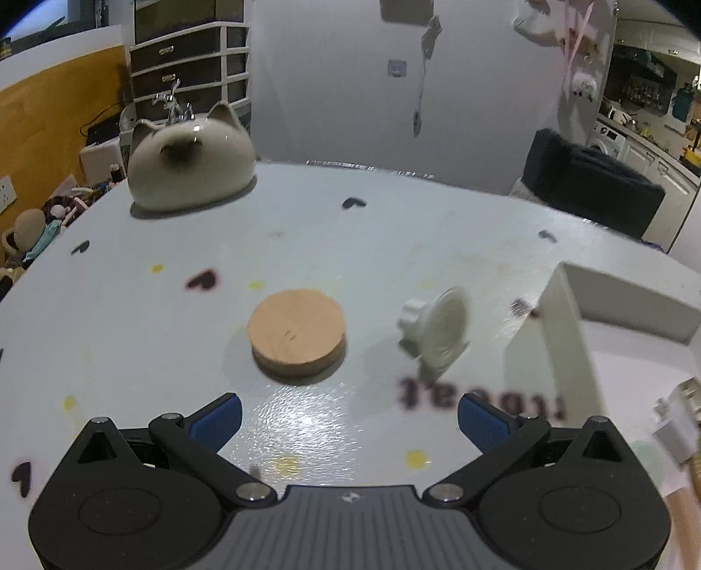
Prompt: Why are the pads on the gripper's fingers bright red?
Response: They aren't red; they're blue.

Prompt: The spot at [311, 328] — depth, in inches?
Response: 8.5 inches

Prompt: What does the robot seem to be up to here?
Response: Probably picking up a tabletop object

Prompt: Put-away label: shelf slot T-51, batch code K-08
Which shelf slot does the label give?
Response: T-51

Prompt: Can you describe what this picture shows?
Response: A black gripper with two fingers reaches over a white surface printed with dark hearts, where a round wooden piece, a small white object, a cat-eared container and an open white box sit in a room with a kitchen behind.

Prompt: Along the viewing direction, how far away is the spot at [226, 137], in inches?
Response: 12.7 inches

